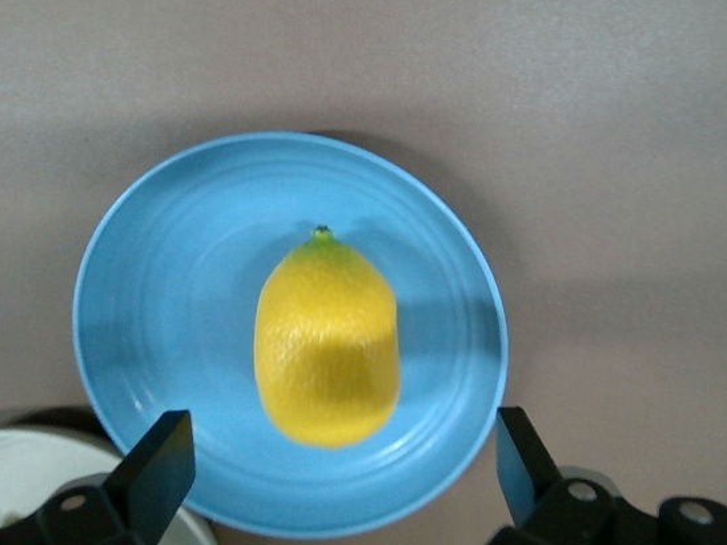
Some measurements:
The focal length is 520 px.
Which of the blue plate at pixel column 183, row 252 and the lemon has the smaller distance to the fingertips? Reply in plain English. It would be the lemon.
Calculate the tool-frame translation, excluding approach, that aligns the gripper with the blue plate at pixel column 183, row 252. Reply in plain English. You'd move 8.2 cm to the left and 3.8 cm up.
